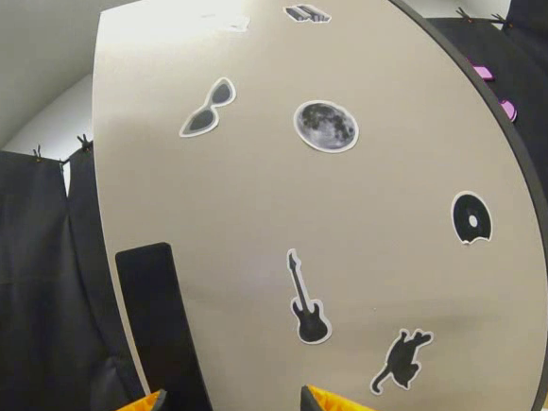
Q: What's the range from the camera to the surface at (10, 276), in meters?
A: 0.47 meters
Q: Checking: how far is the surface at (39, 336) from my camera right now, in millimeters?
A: 475 millimeters
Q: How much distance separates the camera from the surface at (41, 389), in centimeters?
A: 43 centimeters
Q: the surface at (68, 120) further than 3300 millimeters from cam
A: no
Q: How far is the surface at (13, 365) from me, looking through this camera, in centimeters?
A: 43 centimeters
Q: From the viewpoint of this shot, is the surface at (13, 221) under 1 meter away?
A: yes
